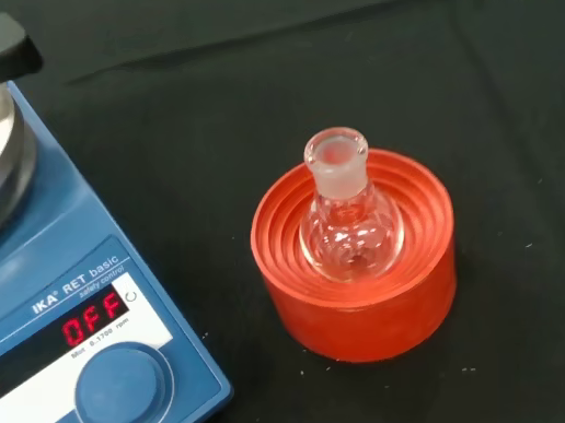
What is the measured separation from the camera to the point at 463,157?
0.38 metres

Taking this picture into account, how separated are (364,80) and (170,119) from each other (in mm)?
135

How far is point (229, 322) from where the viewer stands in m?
0.34

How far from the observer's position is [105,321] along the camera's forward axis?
30.6 centimetres

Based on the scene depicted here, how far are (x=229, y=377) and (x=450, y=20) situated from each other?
295 mm

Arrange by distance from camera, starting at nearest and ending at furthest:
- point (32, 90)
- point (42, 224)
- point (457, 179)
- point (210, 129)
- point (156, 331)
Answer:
1. point (156, 331)
2. point (42, 224)
3. point (457, 179)
4. point (210, 129)
5. point (32, 90)

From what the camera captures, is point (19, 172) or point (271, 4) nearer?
point (19, 172)

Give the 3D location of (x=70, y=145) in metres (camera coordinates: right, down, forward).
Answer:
(-0.145, -0.045, 0.465)

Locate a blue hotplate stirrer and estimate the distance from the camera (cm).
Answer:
(36,316), 30.8 cm

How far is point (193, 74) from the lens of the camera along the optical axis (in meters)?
0.49

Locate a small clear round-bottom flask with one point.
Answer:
[347, 220]

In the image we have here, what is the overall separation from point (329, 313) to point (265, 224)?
0.06 meters

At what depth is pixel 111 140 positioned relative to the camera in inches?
18.11

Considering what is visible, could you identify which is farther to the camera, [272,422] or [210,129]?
[210,129]

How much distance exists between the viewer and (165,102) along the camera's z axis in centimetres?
47.4

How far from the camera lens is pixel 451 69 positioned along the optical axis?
0.43m

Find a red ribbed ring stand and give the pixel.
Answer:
(361,310)

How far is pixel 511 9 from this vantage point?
460 mm

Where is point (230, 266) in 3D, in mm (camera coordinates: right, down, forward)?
(-28, 30, 369)

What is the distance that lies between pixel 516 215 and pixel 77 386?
0.23 m
